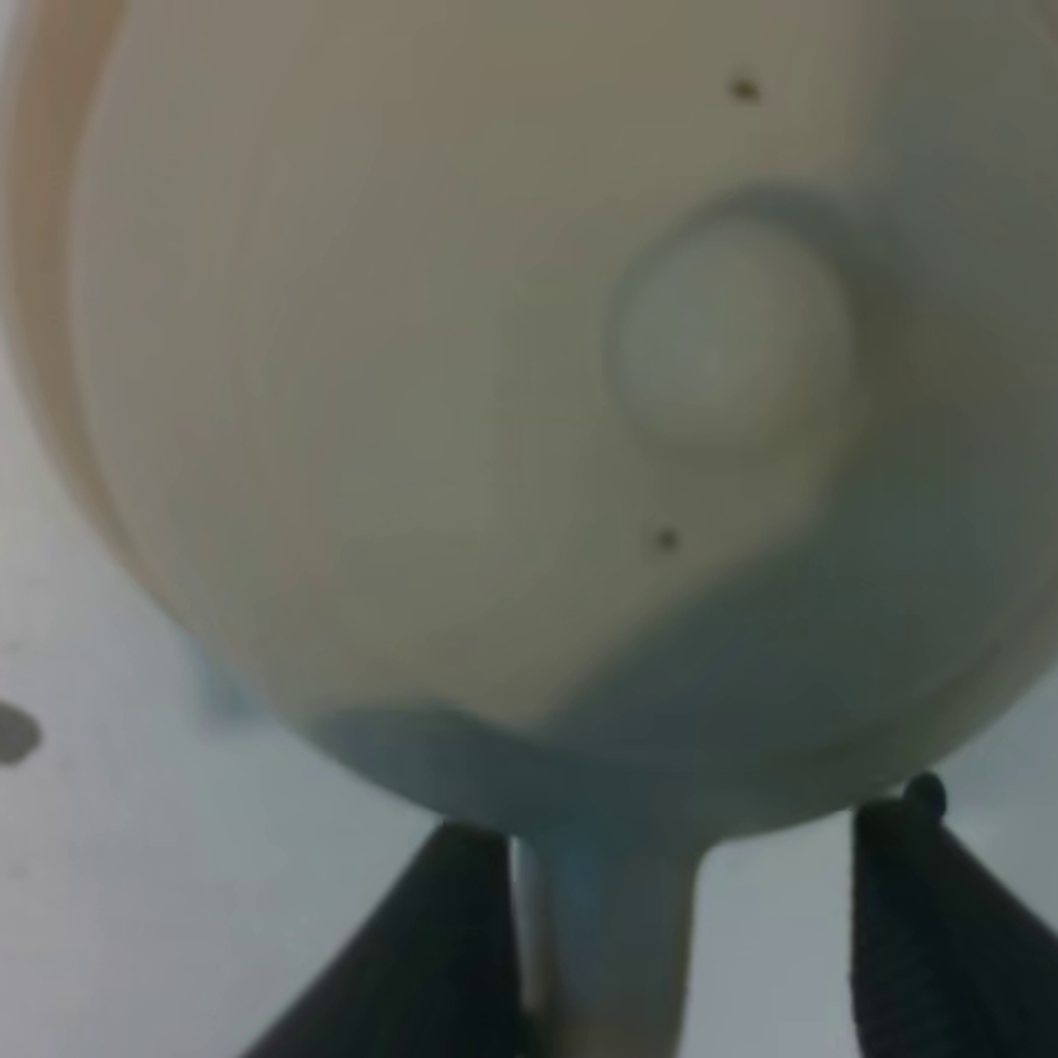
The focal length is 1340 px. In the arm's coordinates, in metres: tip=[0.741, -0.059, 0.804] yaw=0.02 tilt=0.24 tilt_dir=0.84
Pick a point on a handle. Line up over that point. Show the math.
Handle: pixel (602, 904)
Where the gripper would land: (651, 865)
Gap right in the image ≈ -0.006 m
Gap up in the image ≈ 0.003 m
Image right, in the arm's axes = (cos(yaw), sin(yaw)) = (cos(0.02), sin(0.02)) = (1.000, 0.020)
Image up, in the arm's axes = (-sin(yaw), cos(yaw)) = (-0.020, 1.000)
Move = gap right × image right + gap up × image up = -0.006 × (1.000, 0.020) + 0.003 × (-0.020, 1.000) = (-0.006, 0.003) m
Target = tip + move = (0.741, -0.059) + (-0.006, 0.003) = (0.735, -0.056) m
Distance to move = √((-0.006)² + 0.003²) = 0.007 m
Lined up before the move (within 0.02 m)? 0.007 < 0.02, so yes
